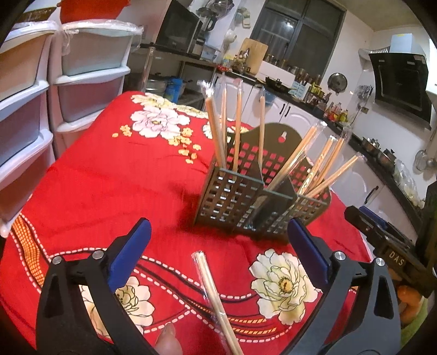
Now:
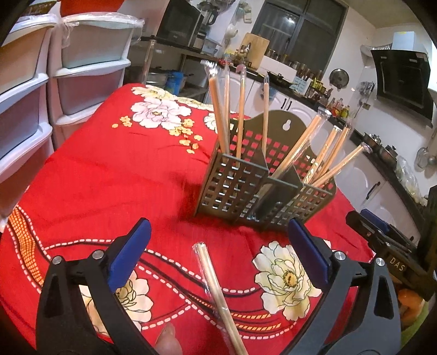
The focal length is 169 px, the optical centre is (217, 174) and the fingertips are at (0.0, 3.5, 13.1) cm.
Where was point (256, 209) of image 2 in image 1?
[253, 218]
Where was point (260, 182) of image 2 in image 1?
[256, 194]
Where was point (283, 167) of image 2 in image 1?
[279, 178]
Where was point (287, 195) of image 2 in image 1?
[282, 205]
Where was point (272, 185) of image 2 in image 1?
[267, 197]
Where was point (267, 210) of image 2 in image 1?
[264, 219]
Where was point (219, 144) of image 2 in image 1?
[215, 159]
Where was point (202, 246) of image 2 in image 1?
[201, 255]
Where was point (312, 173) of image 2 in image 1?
[307, 183]
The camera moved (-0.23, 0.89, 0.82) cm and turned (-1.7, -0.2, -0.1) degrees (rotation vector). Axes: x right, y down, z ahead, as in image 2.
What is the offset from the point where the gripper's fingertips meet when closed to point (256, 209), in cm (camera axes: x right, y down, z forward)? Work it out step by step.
Same point in image 1: (253, 218)
Lens distortion: small
Corrected for the turn = (253, 218) rotated by (1.7, 0.2, 0.1) degrees = (253, 213)
Disparity in y = 213 − 209 = 4 px, too small to triangulate
Depth ≈ 23.0 cm
Right of the camera ≈ 5.4 cm
Down from the camera ≈ 5.0 cm
From the fingertips = (right, down, depth) − fingertips = (5.4, 5.0, 23.0) − (0.0, 3.5, 13.1) = (5.4, 1.5, 9.9) cm
Would closing now pinch that exact spot? no
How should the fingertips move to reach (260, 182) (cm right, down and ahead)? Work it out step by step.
Same point in image 1: (256, 194)
Lens distortion: small
Corrected for the turn = (256, 194) rotated by (1.7, 0.2, 0.1) degrees = (256, 189)
Disparity in y = 189 − 182 = 7 px, too small to triangulate
Depth ≈ 18.7 cm
Right of the camera = (x − centre x) × depth / focal length = (260 − 217) × 18.7 / 169 = 4.8 cm
Down from the camera = (y − centre y) × depth / focal length = (182 − 174) × 18.7 / 169 = 0.9 cm
From the fingertips = (right, down, depth) − fingertips = (4.8, 0.9, 18.7) − (0.0, 3.5, 13.1) = (4.8, -2.6, 5.6) cm
Would closing now pinch that exact spot? no
